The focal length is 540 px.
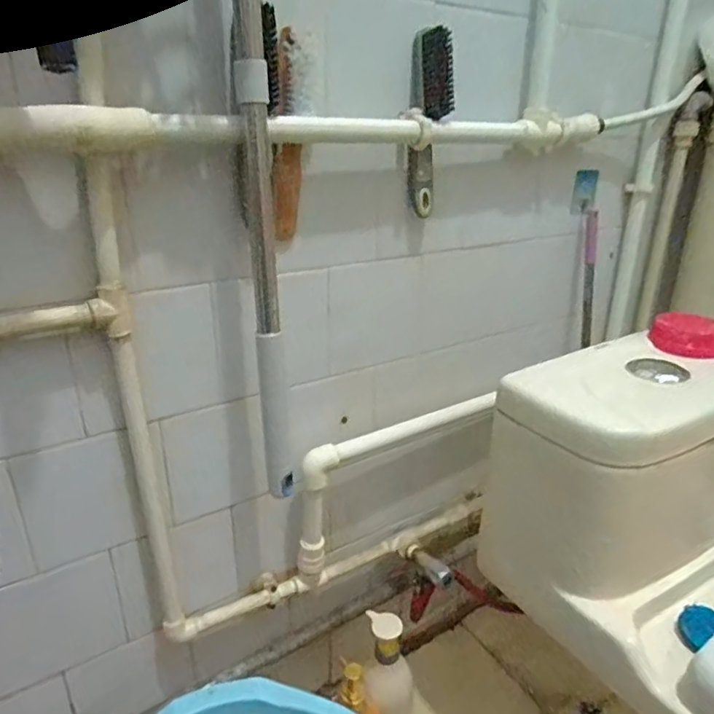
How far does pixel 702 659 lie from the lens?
0.510m

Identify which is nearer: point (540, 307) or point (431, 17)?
point (431, 17)

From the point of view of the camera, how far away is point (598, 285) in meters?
0.967

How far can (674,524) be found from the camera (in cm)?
63.9

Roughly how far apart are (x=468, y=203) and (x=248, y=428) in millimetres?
438

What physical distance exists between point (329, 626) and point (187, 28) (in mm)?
803

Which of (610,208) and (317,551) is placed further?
(610,208)

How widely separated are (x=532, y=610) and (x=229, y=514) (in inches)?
15.83

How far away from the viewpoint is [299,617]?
830 millimetres

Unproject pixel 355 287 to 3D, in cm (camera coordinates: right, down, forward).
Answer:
(-0.1, -9.2, 72.1)

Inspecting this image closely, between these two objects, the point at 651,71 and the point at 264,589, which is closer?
the point at 264,589

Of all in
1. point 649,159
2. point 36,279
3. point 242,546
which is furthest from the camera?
point 649,159

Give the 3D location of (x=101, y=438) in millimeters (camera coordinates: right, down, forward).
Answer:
(-279, 90, 595)

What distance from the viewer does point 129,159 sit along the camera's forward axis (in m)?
0.515

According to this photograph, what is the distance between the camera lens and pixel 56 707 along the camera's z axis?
668 mm

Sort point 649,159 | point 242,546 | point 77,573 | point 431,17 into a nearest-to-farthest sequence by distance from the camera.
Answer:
1. point 77,573
2. point 242,546
3. point 431,17
4. point 649,159

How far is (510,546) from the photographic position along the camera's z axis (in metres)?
0.680

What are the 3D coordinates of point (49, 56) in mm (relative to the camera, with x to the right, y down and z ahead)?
(-207, -203, 368)

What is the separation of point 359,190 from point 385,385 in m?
0.284

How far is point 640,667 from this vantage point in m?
0.558

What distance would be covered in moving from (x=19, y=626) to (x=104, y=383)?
1.005 feet

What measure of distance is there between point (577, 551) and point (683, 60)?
0.827 meters

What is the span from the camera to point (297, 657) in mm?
810
